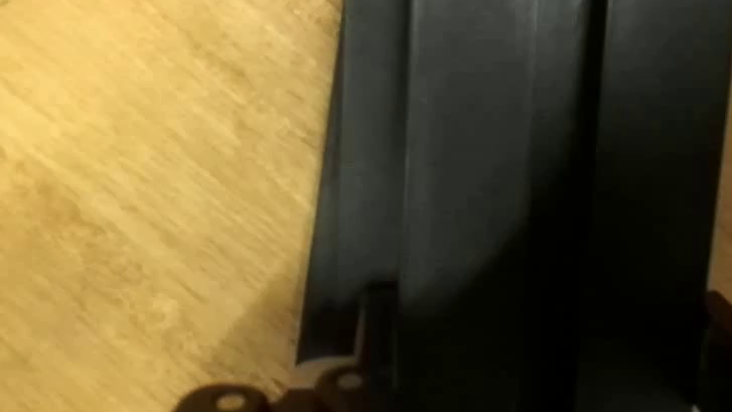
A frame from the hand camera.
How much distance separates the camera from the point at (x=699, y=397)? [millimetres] 149 millimetres
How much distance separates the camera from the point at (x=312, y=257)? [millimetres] 192 millimetres
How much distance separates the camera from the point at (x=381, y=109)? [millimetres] 181 millimetres
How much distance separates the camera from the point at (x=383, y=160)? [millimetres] 184 millimetres
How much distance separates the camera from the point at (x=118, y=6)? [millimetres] 188 millimetres
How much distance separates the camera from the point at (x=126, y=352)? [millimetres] 200 millimetres
